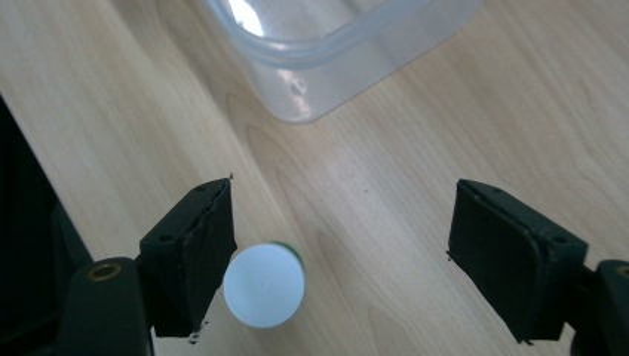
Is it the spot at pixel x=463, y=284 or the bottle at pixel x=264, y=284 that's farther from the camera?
spot at pixel x=463, y=284

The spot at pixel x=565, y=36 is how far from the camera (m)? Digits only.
0.245

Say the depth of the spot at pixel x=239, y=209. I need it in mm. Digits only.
216

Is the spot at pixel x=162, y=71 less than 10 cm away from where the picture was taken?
no

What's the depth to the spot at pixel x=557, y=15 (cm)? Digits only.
24.8

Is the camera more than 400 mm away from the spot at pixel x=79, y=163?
no

